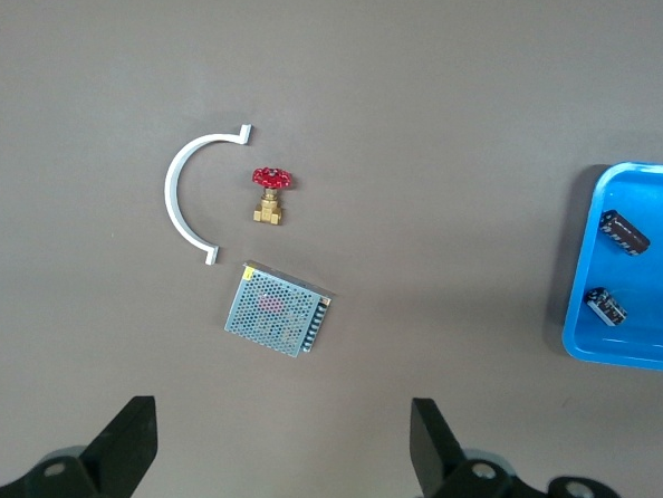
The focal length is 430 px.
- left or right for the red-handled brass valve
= left
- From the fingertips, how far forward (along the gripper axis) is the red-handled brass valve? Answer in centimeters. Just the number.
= 41.0
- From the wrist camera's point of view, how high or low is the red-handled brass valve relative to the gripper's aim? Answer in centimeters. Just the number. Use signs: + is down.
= -13.0
